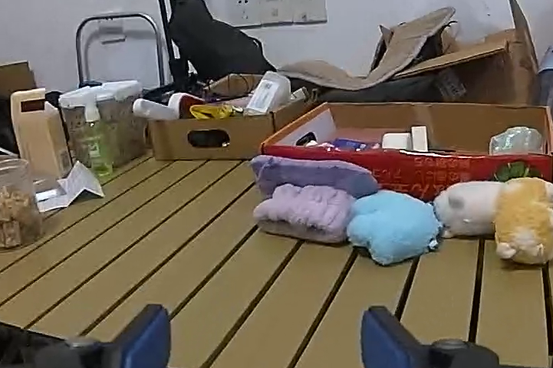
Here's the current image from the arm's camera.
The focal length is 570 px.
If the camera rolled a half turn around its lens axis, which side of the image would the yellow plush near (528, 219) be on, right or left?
left
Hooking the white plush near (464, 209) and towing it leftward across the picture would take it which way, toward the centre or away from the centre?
toward the centre
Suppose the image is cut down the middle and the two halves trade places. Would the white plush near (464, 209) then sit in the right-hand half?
no
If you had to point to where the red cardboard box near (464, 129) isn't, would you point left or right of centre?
left
